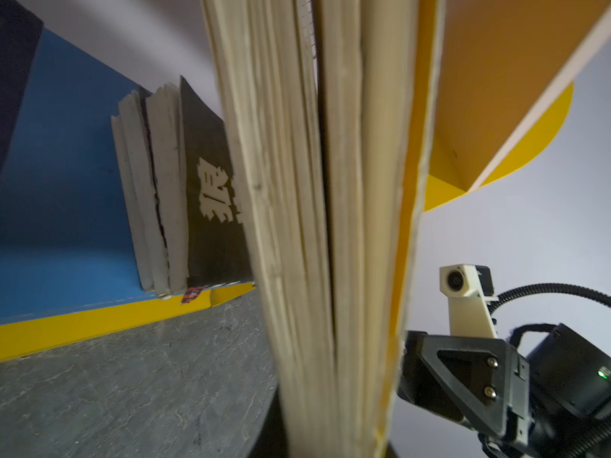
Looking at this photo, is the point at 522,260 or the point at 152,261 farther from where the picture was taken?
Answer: The point at 522,260.
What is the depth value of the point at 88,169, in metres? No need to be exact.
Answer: About 0.19 metres.
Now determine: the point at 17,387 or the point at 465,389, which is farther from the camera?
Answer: The point at 17,387.
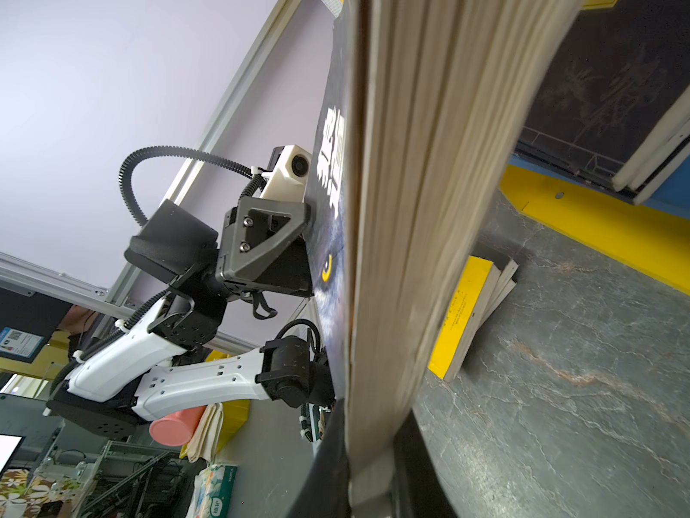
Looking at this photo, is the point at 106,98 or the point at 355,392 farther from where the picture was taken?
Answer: The point at 106,98.
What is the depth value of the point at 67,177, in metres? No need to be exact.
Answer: About 0.58 metres.
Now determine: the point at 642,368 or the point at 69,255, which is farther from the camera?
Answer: The point at 69,255.
